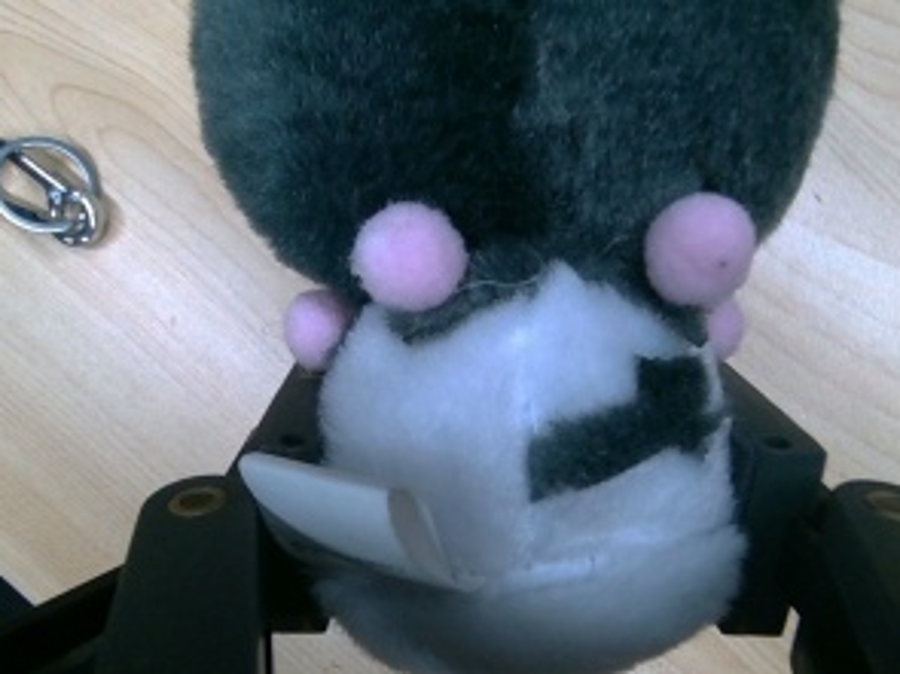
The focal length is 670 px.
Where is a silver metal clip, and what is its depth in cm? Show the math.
Pixel: (74, 218)
Opposite edges: (23, 228), (55, 142)
Apparent size = sqrt((55 - 23)**2 + (228 - 142)**2) = 92 px
True size ~ 3.1 cm
Depth = focal length * true size / apparent size = 670 * 3.1 / 92 = 22.6 cm
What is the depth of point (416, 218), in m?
0.067
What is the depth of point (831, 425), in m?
0.194
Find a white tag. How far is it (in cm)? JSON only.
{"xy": [364, 519], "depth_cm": 6.7}
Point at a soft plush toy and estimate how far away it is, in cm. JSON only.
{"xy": [517, 163], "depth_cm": 6.5}
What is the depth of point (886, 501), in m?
0.072
